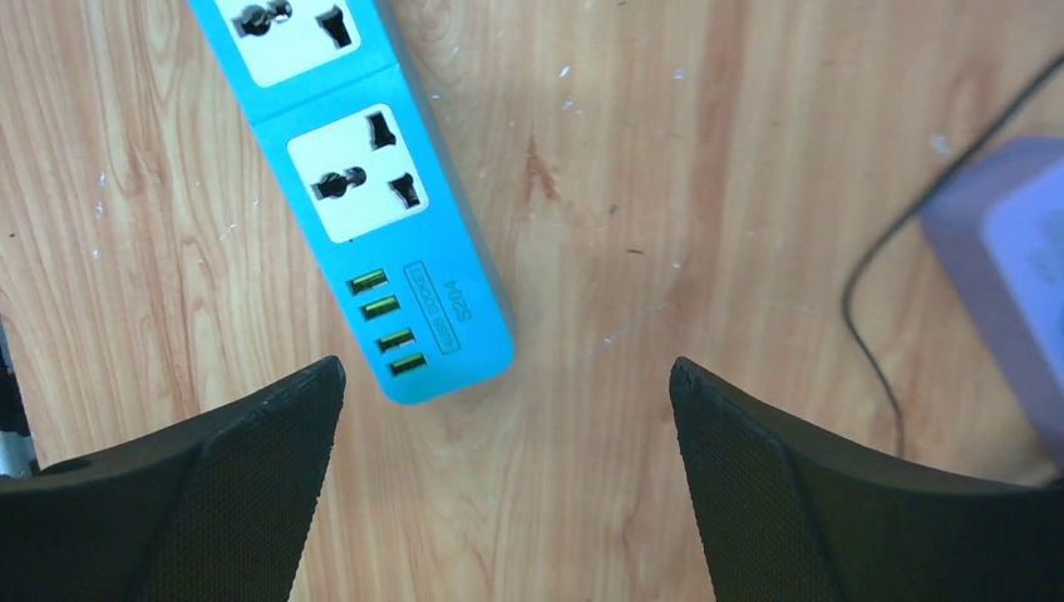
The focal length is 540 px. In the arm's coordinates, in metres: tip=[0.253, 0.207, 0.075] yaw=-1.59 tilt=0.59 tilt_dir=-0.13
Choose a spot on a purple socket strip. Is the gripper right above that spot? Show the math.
Purple socket strip: at (991, 220)
Where the gripper would land: (502, 328)
Offset right in the picture ≈ 0.162 m
Offset up in the picture ≈ 0.036 m
Picture right, in the arm's axes = (cos(yaw), sin(yaw)) = (cos(-1.59), sin(-1.59)) = (-0.019, -1.000)
Picture up, in the arm's axes = (-sin(yaw), cos(yaw)) = (1.000, -0.019)
Move = offset right · picture right + offset up · picture up = 0.162 · (-0.019, -1.000) + 0.036 · (1.000, -0.019) = (0.033, -0.163) m
New position = tip + move = (0.253, 0.207) + (0.033, -0.163) = (0.286, 0.044) m
Distance to move = √(0.033² + (-0.163)²) = 0.166 m
Lined up (within 0.02 m)? 0.166 ≥ 0.02, so no
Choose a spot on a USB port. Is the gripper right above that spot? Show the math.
USB port: at (412, 363)
Where the gripper would land: (502, 328)
Offset right in the picture ≈ -0.031 m
Offset up in the picture ≈ -0.012 m
Picture right, in the arm's axes = (cos(yaw), sin(yaw)) = (cos(-1.59), sin(-1.59)) = (-0.019, -1.000)
Picture up, in the arm's axes = (-sin(yaw), cos(yaw)) = (1.000, -0.019)
Move = offset right · picture right + offset up · picture up = -0.031 · (-0.019, -1.000) + (-0.012) · (1.000, -0.019) = (-0.011, 0.031) m
New position = tip + move = (0.253, 0.207) + (-0.011, 0.031) = (0.242, 0.238) m
Distance to move = √((-0.011)² + 0.031²) = 0.033 m
Lined up (within 0.02 m)? 0.033 ≥ 0.02, so no
